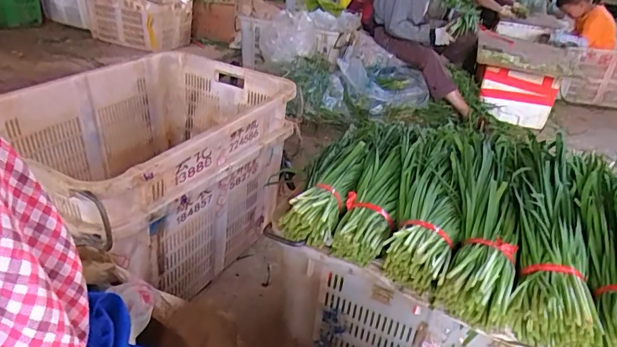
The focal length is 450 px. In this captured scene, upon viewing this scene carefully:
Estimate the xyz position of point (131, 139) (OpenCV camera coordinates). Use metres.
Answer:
(-0.499, -0.096, 1.259)

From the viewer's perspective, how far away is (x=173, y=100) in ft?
4.486

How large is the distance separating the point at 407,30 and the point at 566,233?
5.974ft

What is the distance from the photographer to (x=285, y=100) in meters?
1.122

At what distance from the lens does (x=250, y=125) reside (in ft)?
3.405

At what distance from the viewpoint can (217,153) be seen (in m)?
0.960

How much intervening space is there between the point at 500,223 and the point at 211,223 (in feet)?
2.035

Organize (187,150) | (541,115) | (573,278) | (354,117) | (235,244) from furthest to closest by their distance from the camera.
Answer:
(541,115)
(354,117)
(235,244)
(187,150)
(573,278)

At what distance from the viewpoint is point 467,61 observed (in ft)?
7.828

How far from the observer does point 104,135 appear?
1.207 m

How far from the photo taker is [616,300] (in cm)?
58.7

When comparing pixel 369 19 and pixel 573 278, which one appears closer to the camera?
pixel 573 278

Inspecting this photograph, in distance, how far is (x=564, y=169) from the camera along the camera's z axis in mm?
764

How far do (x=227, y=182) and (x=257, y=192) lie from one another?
0.594ft

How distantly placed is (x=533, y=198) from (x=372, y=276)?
288 millimetres

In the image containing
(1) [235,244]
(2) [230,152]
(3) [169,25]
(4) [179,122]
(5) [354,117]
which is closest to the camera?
(2) [230,152]

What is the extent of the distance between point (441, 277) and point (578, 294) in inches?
6.97

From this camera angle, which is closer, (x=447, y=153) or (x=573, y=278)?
(x=573, y=278)

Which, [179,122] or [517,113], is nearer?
[179,122]

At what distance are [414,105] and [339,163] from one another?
1536 mm

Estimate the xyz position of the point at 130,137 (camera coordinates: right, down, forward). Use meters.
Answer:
(-0.501, -0.102, 1.257)

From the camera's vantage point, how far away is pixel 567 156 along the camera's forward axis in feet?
2.617

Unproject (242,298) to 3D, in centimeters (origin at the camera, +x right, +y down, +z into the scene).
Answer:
(-16.4, 31.1, 111.1)
